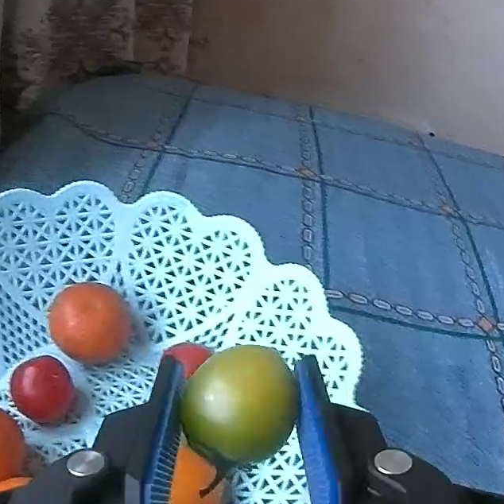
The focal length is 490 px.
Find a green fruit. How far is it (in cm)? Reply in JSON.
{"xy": [238, 408], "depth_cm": 10.3}
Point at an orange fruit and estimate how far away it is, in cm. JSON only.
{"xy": [88, 318], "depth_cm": 21.2}
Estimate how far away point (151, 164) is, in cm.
36.3
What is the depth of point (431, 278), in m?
0.323
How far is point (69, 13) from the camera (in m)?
0.479
